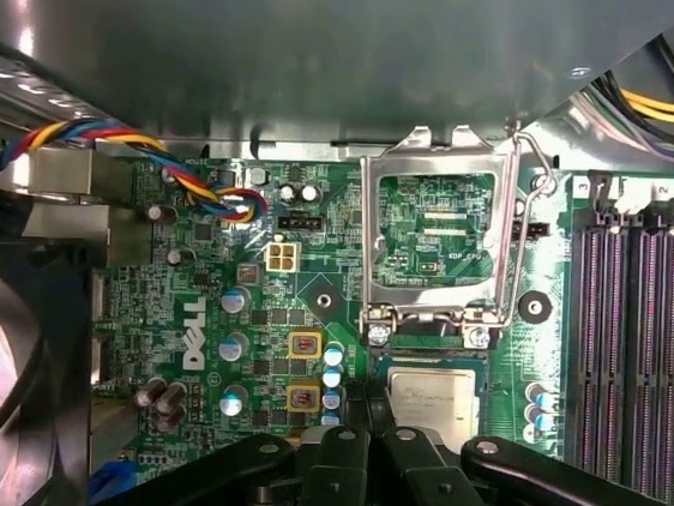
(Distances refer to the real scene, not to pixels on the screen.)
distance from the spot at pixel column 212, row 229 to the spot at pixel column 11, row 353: 3 inches
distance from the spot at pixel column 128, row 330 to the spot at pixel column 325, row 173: 4 inches
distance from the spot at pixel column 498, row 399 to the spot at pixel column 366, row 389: 2 inches
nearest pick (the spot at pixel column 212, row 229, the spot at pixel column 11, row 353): the spot at pixel column 11, row 353
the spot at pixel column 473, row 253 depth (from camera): 7 inches
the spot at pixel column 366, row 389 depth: 6 inches
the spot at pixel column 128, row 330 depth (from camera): 7 inches
